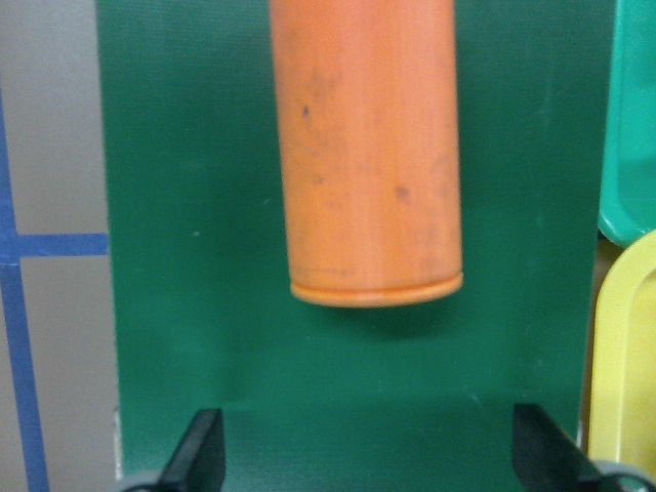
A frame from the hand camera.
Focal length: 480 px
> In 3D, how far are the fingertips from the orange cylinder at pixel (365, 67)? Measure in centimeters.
11.1
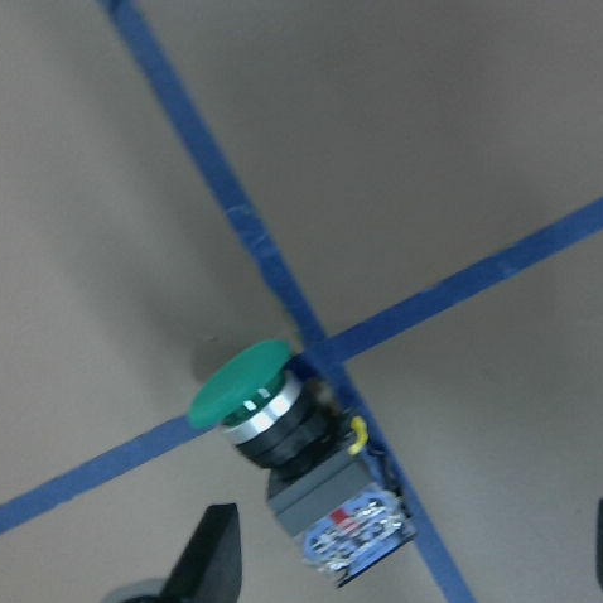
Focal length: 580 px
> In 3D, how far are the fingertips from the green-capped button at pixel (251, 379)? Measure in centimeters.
6.0
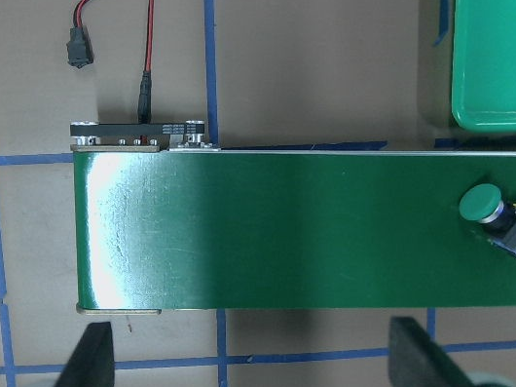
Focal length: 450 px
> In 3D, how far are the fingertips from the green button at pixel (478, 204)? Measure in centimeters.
34.8
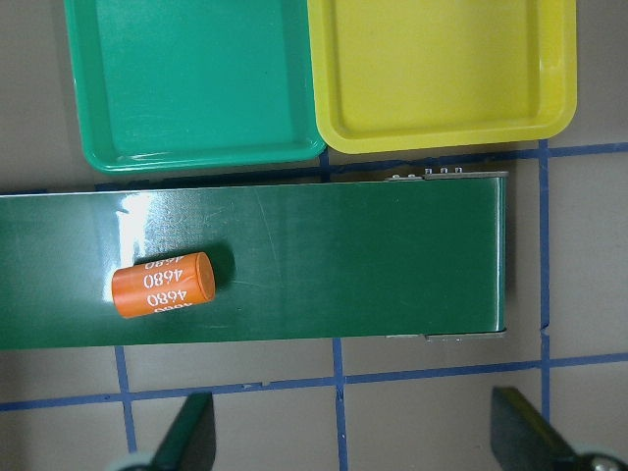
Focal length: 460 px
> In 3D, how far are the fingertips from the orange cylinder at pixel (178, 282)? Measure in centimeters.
28.6
